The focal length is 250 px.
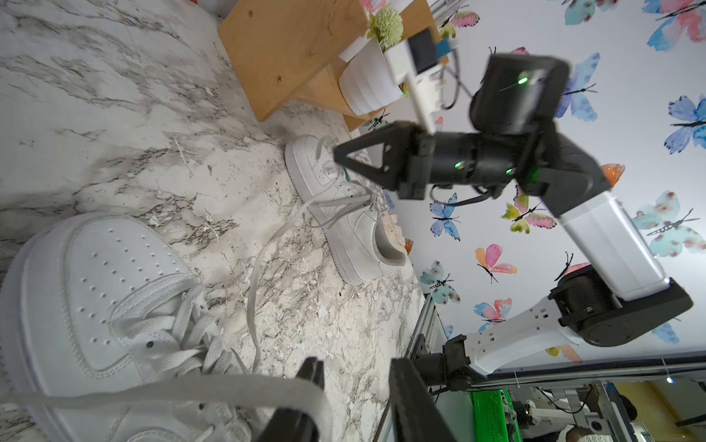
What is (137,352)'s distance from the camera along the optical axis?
16.3 centimetres

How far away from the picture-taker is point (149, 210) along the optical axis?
0.25 m

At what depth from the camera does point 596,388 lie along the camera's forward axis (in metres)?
0.70

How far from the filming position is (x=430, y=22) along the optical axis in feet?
1.89

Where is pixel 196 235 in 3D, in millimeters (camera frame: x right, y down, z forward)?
(-174, 15, 282)

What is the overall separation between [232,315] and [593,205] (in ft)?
1.28

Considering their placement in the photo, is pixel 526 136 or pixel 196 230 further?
pixel 196 230

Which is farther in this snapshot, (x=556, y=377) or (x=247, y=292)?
(x=556, y=377)

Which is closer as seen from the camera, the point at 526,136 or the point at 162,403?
the point at 162,403

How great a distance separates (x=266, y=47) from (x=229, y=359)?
0.40 m

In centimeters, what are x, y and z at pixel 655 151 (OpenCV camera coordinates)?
(71.3, -15.3, 58.6)

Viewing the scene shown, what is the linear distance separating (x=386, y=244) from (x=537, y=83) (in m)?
0.31

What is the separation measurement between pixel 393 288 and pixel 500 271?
37.2cm

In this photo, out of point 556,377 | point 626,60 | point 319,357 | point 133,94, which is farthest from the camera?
point 556,377

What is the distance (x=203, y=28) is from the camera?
393 millimetres

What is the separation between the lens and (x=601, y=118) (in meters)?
0.62

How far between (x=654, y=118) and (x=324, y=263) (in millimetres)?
814

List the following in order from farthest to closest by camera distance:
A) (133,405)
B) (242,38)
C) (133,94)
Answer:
(242,38), (133,94), (133,405)

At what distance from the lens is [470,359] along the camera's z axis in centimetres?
48.1

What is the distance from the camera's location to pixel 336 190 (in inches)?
17.06

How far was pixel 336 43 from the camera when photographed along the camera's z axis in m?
0.34

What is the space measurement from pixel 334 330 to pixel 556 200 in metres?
0.34

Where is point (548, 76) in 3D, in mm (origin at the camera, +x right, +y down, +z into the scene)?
(161, -111, 207)
